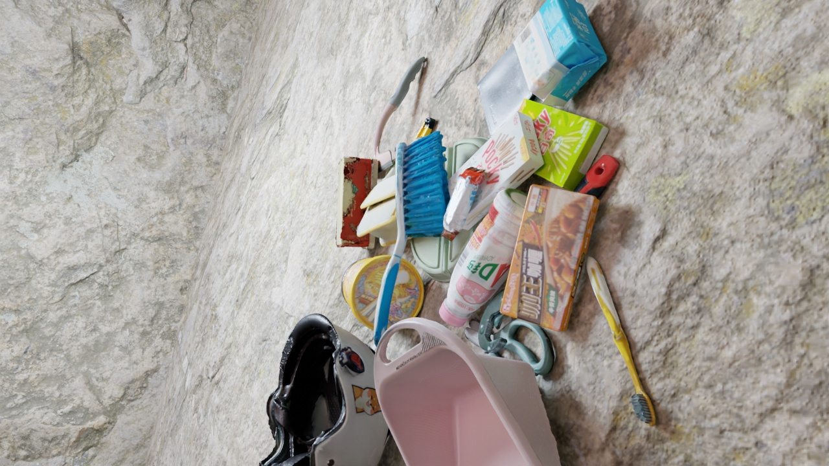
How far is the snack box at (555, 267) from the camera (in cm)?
66.8
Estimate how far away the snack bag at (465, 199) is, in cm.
78.5
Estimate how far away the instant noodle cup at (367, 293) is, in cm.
95.5
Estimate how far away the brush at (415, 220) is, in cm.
85.7
